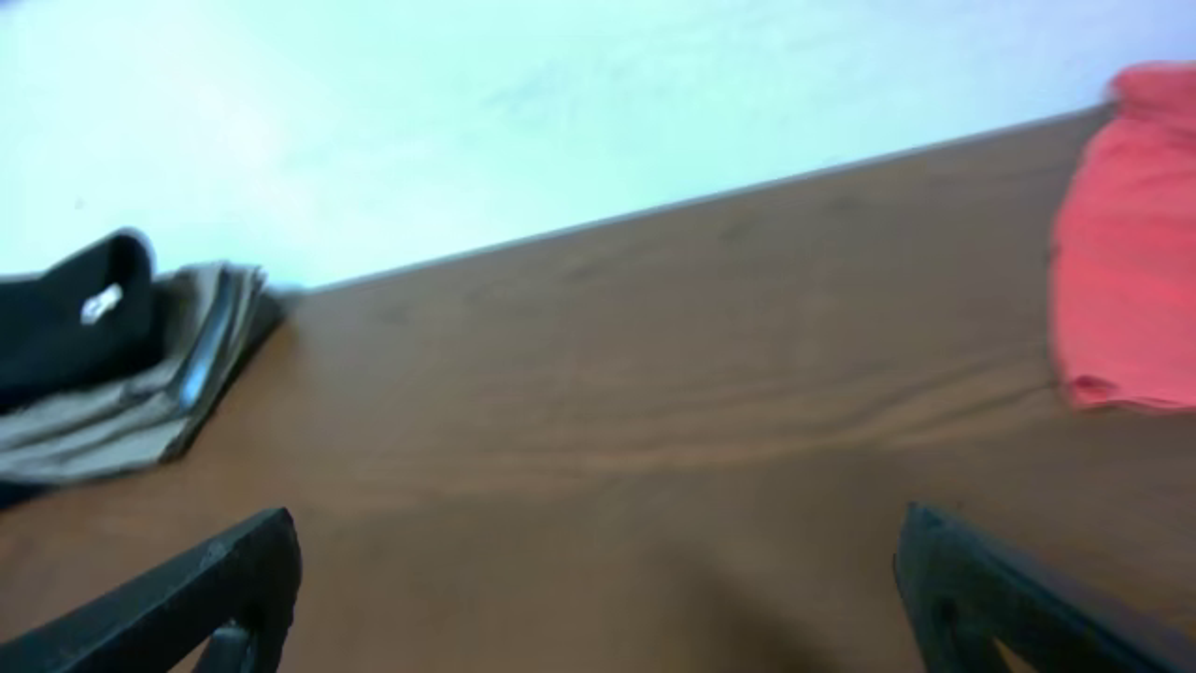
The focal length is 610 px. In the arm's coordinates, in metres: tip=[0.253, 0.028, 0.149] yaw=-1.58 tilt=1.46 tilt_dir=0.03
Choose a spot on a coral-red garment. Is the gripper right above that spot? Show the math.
Coral-red garment: pixel (1127, 217)
Spot straight below the gripper: below the picture
Gap right in the picture ≈ 0.278 m
Gap up in the picture ≈ 0.274 m
Picture right, in the arm's axes = (cos(yaw), sin(yaw)) = (cos(-1.58), sin(-1.58)) = (-0.009, -1.000)
Picture up, in the arm's axes = (-sin(yaw), cos(yaw)) = (1.000, -0.009)
Move = gap right * picture right + gap up * picture up = 0.278 * (-0.009, -1.000) + 0.274 * (1.000, -0.009) = (0.271, -0.280) m
Goal = tip + move = (0.253, 0.028) + (0.271, -0.280) = (0.524, -0.252) m
Distance to move = sqrt(0.271^2 + (-0.280)^2) = 0.390 m
Lined up (within 0.02 m)? 0.390 >= 0.02, so no
